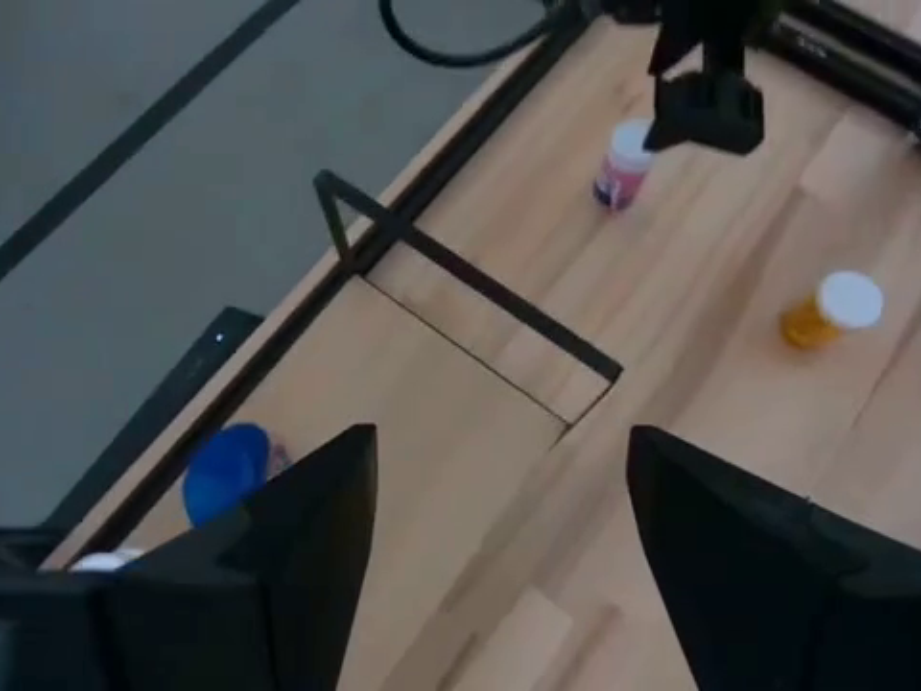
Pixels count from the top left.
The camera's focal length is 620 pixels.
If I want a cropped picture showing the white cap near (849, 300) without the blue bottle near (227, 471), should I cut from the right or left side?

left

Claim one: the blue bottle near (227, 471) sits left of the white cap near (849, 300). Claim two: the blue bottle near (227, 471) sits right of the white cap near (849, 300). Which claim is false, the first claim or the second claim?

the second claim

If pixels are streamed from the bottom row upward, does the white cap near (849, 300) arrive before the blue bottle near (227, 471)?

no

